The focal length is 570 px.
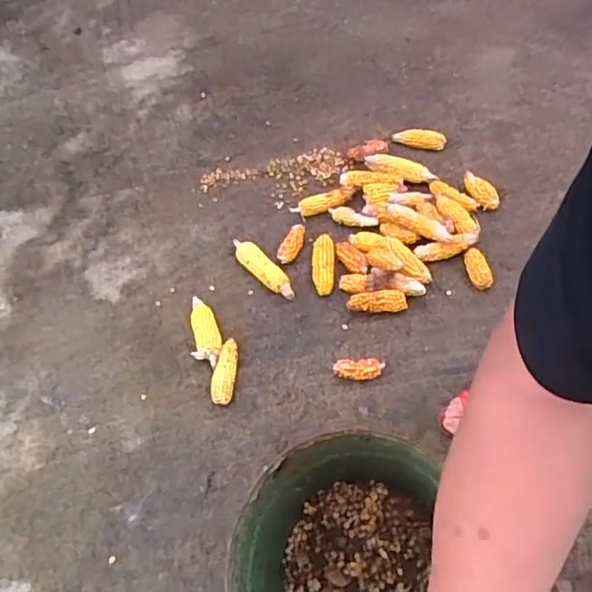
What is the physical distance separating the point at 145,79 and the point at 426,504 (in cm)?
126.1

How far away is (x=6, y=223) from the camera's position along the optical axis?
4.442 ft

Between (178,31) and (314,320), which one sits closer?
(314,320)

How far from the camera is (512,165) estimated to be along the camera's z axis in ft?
4.20

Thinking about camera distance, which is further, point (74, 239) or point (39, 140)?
point (39, 140)

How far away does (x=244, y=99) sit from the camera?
146.6 centimetres

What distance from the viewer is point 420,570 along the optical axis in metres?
0.86

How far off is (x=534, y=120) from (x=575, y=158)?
0.464 feet

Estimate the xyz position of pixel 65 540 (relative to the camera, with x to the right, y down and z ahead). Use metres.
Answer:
(-0.384, 0.408, 1.016)

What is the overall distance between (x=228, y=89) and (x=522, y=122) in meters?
0.76

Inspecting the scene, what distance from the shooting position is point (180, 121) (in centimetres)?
143.7

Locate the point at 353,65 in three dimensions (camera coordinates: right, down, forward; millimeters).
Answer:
(156, -621, 1472)

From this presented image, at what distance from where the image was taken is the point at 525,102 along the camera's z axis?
134.6 centimetres

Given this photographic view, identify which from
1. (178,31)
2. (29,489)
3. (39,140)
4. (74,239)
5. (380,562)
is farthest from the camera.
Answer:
(178,31)

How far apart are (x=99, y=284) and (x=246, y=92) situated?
62.8 centimetres

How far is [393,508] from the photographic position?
2.876 ft

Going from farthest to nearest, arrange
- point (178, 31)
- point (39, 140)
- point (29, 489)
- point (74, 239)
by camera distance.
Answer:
point (178, 31) > point (39, 140) > point (74, 239) > point (29, 489)

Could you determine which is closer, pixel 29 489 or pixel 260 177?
pixel 29 489

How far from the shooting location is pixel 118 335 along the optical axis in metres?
1.20

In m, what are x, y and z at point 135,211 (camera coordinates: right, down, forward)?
(-0.372, -0.200, 1.338)

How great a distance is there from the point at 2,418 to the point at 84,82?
0.90 m

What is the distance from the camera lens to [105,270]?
1.28m

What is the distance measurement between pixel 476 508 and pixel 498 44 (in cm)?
143.9
